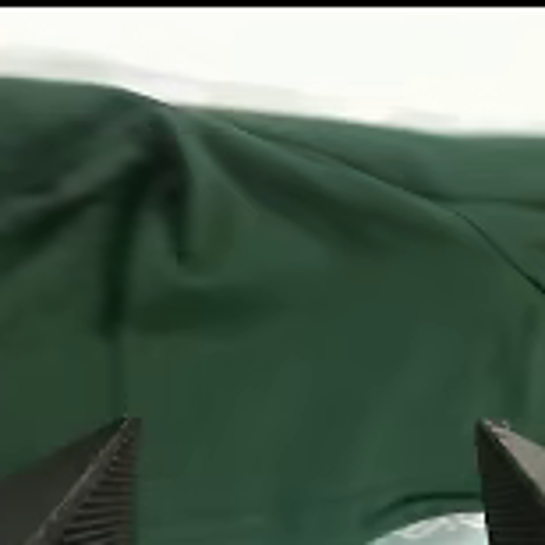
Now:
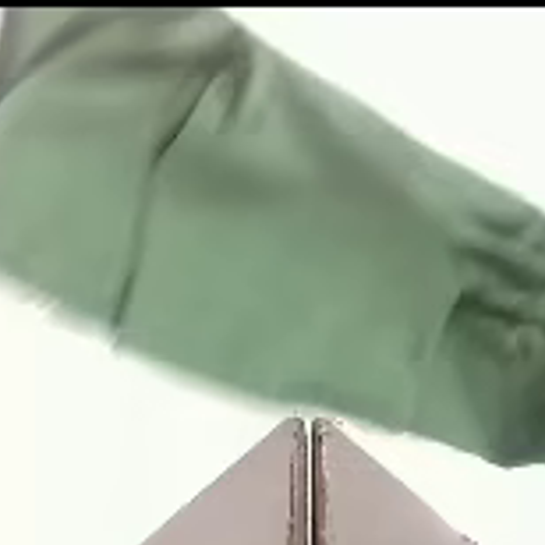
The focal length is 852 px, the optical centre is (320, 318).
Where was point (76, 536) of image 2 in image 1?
out of view
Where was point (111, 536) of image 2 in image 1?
out of view
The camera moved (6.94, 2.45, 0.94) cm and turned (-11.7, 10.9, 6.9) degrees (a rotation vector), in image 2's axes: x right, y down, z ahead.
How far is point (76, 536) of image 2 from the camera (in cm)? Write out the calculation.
Match in image 1: out of view, so can't triangulate
Depth by eye: about 35.5 cm
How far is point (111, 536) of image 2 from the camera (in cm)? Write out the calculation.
Match in image 1: out of view, so can't triangulate
Depth by eye: about 36.5 cm
